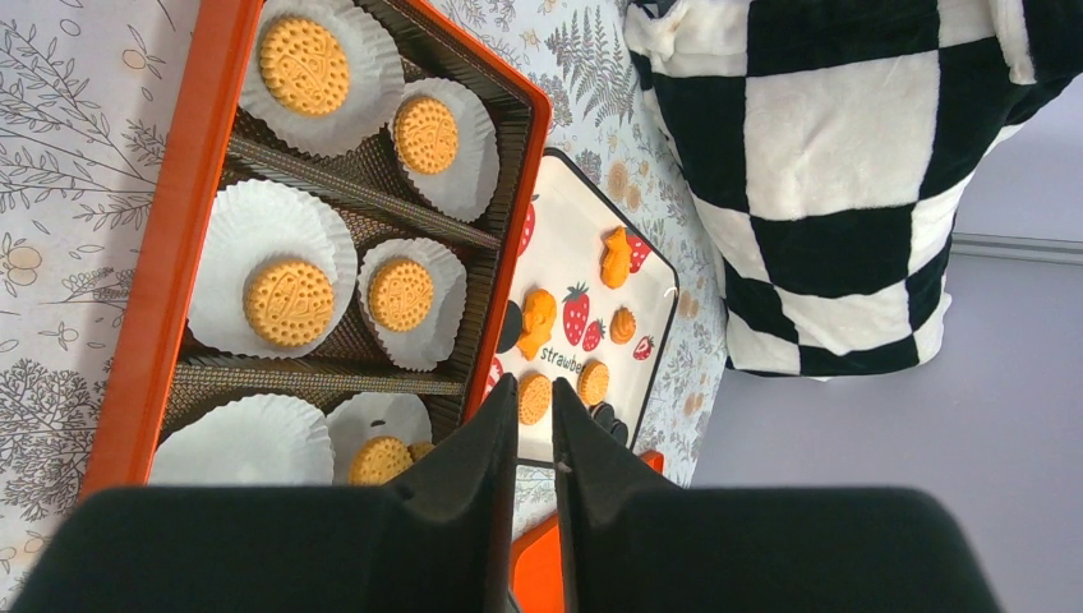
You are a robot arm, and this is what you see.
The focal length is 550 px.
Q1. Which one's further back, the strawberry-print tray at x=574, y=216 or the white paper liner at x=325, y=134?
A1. The strawberry-print tray.

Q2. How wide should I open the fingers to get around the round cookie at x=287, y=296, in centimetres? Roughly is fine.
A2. 5cm.

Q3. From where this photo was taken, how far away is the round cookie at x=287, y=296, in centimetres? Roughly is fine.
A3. 30cm.

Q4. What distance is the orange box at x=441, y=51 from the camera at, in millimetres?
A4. 332mm.

